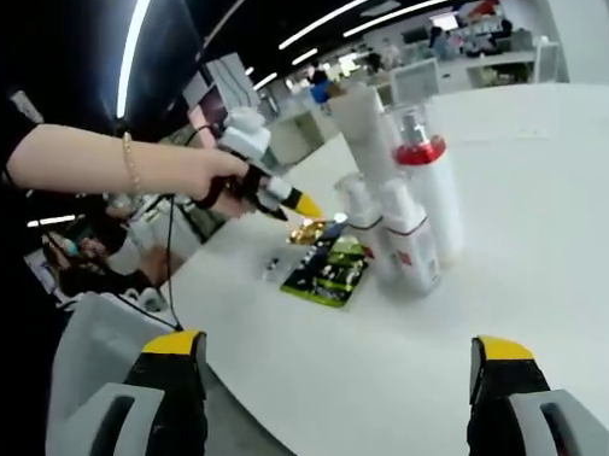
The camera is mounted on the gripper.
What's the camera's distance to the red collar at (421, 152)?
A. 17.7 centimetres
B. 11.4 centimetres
A
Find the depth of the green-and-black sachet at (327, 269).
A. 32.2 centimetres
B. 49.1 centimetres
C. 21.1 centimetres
A
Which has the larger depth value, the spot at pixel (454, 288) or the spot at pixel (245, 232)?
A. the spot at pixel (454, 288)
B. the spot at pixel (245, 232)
B
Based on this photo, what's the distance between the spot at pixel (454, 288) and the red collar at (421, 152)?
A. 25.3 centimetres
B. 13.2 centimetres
B
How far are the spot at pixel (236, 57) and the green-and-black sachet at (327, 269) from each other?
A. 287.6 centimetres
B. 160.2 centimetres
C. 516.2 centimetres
C
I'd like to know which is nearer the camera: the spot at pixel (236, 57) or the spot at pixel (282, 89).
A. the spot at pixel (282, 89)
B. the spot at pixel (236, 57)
B
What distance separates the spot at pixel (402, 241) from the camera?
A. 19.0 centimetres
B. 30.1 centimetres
A
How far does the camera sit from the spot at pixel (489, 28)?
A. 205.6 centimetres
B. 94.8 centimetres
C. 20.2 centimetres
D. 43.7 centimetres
A
